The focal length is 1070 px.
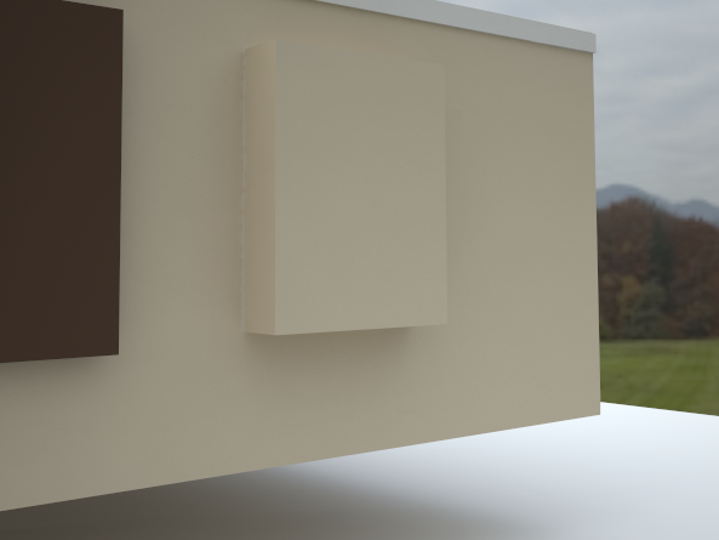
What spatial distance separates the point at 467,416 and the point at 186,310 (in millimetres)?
1864

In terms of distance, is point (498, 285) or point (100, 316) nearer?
point (100, 316)

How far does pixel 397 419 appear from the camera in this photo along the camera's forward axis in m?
5.74

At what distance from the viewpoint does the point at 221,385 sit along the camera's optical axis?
5.09 metres

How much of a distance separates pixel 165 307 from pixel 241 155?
81 centimetres

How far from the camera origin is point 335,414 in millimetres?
5491

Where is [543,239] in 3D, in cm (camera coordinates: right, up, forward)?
(111, 18, 644)

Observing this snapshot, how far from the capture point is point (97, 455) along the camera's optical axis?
15.5 feet

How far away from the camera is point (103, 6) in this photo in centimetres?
457

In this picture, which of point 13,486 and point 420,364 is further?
point 420,364

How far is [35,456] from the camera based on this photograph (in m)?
4.57

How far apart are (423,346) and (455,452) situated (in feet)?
13.1

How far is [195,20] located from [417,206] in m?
1.43

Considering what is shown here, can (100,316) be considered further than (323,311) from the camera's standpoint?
No

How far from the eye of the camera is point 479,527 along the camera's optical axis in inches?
274

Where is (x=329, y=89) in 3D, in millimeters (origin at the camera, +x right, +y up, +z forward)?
(-146, 865, 5109)

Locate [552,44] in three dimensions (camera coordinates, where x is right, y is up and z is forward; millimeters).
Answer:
(1185, 1385, 6463)

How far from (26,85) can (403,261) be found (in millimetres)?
1993

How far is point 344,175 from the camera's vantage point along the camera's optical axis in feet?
17.0

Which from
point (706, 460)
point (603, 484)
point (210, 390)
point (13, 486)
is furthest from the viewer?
point (706, 460)

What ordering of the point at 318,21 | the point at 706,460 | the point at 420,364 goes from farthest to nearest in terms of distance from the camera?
the point at 706,460
the point at 420,364
the point at 318,21

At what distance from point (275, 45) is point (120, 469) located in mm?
1991

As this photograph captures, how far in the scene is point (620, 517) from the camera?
7.12 metres
